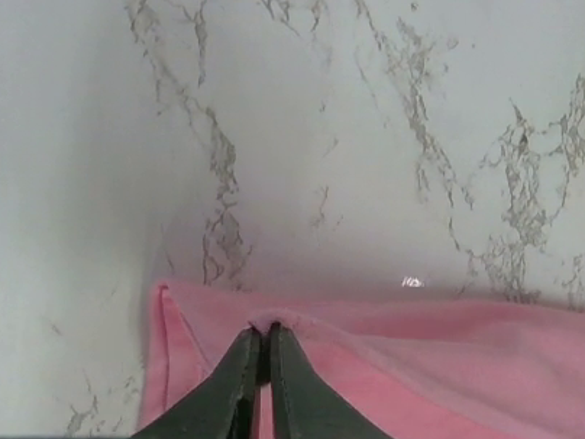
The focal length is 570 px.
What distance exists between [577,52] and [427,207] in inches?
4.56

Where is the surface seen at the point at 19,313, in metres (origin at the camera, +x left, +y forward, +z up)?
(0.101, 0.203, -0.035)

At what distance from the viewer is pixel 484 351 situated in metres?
0.270

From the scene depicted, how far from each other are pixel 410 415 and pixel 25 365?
171mm

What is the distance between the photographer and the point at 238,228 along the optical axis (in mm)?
234

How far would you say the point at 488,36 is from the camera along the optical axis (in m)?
0.276

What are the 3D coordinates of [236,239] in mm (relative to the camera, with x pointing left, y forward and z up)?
(23, 234, -9)

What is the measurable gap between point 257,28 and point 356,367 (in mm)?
147

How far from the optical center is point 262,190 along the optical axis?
237 mm

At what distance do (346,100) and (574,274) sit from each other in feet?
0.548

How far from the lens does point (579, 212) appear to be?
311mm

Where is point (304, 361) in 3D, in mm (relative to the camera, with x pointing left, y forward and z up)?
(-2, 115, -29)

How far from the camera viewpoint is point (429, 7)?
262 millimetres

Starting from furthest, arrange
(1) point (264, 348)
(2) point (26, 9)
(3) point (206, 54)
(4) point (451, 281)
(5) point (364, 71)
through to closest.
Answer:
(4) point (451, 281) → (5) point (364, 71) → (3) point (206, 54) → (2) point (26, 9) → (1) point (264, 348)

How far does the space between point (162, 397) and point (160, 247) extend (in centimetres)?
6.2

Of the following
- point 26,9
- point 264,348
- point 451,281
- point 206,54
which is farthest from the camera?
point 451,281

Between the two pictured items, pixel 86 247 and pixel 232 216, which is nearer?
pixel 86 247

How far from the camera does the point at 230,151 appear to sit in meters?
0.231

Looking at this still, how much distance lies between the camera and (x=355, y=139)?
0.253m

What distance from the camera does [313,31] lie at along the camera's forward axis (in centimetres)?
24.1

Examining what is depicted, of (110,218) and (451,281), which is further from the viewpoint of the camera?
(451,281)

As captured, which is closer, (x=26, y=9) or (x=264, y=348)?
(x=264, y=348)

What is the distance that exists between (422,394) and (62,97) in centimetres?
19.8
